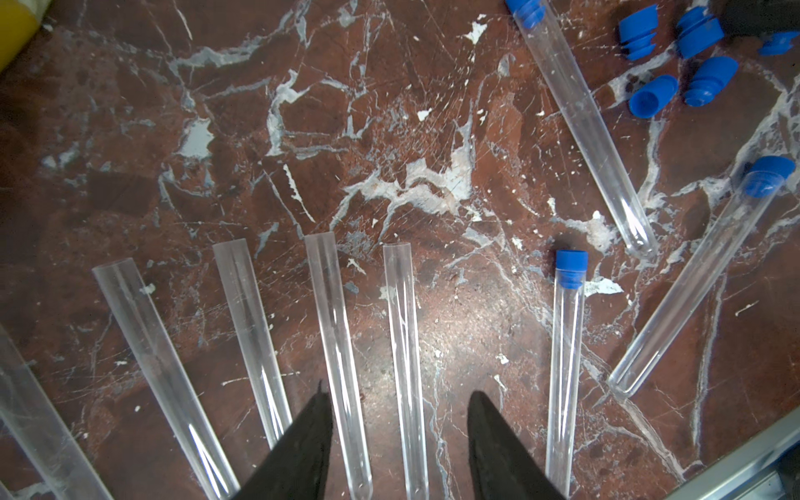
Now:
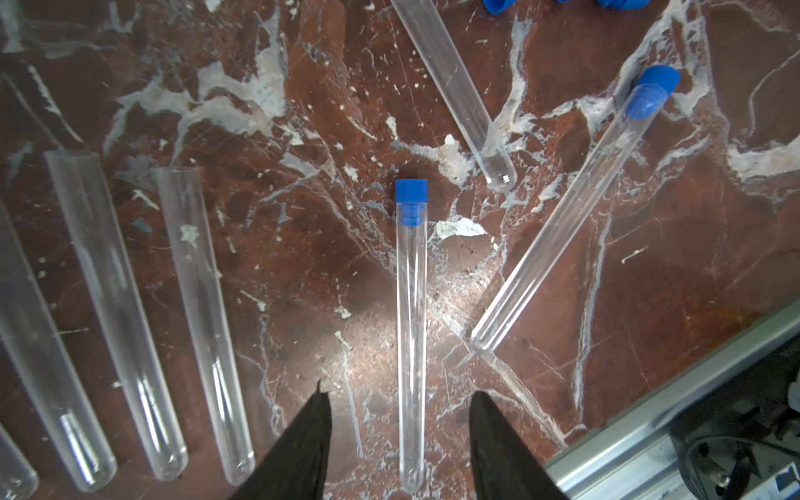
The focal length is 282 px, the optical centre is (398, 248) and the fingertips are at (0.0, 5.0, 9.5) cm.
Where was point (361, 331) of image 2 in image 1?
[516, 374]
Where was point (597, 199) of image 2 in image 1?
[724, 265]
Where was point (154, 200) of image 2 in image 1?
[363, 266]
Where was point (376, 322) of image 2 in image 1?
[528, 367]
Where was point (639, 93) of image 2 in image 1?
[757, 178]
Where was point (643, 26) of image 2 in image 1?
[755, 120]
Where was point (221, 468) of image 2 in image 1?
[404, 495]
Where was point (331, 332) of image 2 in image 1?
[492, 376]
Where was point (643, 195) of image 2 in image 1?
[754, 257]
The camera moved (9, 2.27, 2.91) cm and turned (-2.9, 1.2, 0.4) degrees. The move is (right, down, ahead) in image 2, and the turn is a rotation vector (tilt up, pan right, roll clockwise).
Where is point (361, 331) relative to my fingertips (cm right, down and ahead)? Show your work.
Same point in image 1: (516, 374)
Lens distortion: small
Corrected for the turn = (516, 374) rotated by (2.9, -1.2, -0.4) degrees = (508, 355)
Parallax in x = 508 - 361 = 147 px
Pixels from centre = 508 - 398 = 110 px
Depth = (focal length · move right - pixels from centre · move ahead) / parallax = (282 · 9 - 110 · 2.91) / 147 = (2538 - 320.1) / 147 = 2217.9 / 147 = 15.1 cm
Right of the camera ≈ -2.0 cm
Down from the camera ≈ 4.1 cm
Offset = (right, down, depth) - fingertips = (-2.0, 4.1, 15.1) - (0.0, 5.0, 9.5) = (-2.0, -0.9, 5.6) cm
If I closed now, would that point be between the fingertips? no
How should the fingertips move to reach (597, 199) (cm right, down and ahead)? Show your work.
Same point in image 1: (724, 265)
Lens distortion: small
Corrected for the turn = (724, 265) rotated by (2.9, -1.2, -0.4) degrees = (710, 248)
Parallax in x = 710 - 597 = 113 px
Pixels from centre = 710 - 398 = 312 px
Depth = (focal length · move right - pixels from centre · move ahead) / parallax = (282 · 9 - 312 · 2.91) / 113 = (2538 - 907.92) / 113 = 1630.08 / 113 = 14.4 cm
Right of the camera = (x - centre x) · depth / focal length = (597 - 398) · 14.4 / 282 = 10.2 cm
Down from the camera = (y - centre y) · depth / focal length = (199 - 248) · 14.4 / 282 = -2.5 cm
Offset = (right, down, depth) - fingertips = (10.2, -2.5, 14.4) - (0.0, 5.0, 9.5) = (10.2, -7.5, 4.9) cm
If I closed now, would that point be between the fingertips? no
